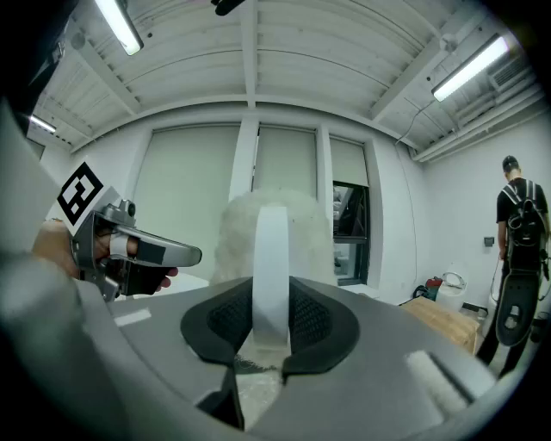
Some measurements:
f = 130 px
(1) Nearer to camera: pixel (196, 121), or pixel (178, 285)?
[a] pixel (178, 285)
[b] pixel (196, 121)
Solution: a
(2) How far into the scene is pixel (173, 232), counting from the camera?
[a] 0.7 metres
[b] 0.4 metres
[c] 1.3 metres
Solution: c
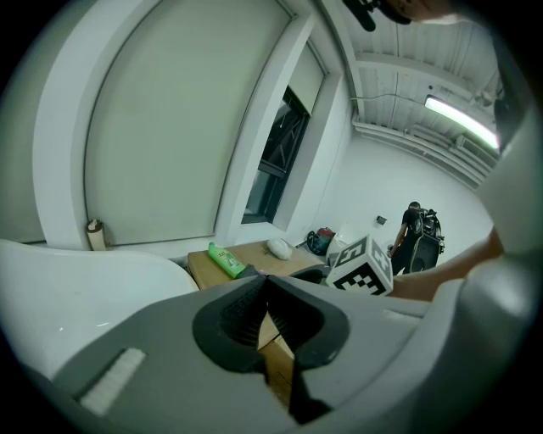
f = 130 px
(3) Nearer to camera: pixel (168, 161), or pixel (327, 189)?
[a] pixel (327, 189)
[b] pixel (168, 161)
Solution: b
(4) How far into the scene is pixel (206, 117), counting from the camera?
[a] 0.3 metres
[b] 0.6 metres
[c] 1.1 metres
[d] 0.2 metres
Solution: b
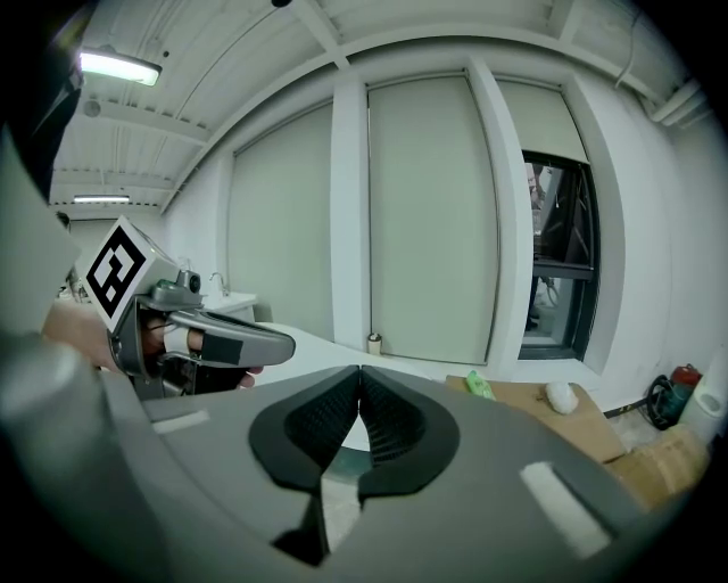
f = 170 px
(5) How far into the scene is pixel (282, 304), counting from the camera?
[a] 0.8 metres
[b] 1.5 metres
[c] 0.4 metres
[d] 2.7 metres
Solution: b
